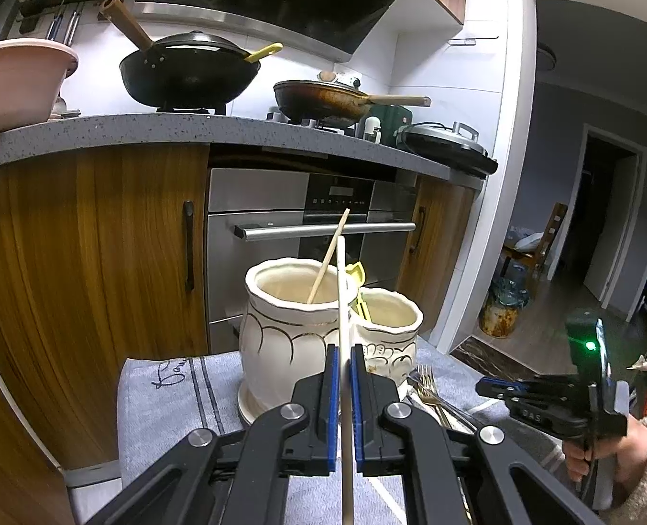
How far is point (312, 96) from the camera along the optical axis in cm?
74.2

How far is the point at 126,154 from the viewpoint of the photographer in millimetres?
334

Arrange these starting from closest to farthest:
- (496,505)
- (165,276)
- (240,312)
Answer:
(496,505), (165,276), (240,312)

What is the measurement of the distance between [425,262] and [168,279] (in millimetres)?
826

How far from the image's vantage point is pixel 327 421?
7.3 cm

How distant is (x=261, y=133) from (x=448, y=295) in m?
1.086

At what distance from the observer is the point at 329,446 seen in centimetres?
6.5

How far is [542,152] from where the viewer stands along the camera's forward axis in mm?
2579

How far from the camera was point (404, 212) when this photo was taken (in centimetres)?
80.4

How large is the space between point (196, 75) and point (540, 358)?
1915 mm

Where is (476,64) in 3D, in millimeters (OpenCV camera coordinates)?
(634, -878, 933)

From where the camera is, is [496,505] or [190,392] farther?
[190,392]

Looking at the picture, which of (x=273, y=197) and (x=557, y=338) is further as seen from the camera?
(x=557, y=338)

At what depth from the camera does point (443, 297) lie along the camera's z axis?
122.0 centimetres

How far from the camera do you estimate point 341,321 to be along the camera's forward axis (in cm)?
13.8

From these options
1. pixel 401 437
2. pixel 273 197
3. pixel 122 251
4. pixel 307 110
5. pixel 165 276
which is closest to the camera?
pixel 401 437

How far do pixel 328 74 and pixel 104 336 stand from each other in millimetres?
939

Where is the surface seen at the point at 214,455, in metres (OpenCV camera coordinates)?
(-0.029, 0.048, 0.060)

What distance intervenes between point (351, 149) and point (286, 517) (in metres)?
0.595

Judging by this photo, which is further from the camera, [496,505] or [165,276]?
[165,276]

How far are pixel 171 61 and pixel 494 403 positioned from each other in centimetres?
79.9

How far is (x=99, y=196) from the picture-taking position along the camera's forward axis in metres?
0.328

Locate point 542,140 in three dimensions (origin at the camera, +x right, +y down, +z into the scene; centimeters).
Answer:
(254.0, -151.3, 255.0)
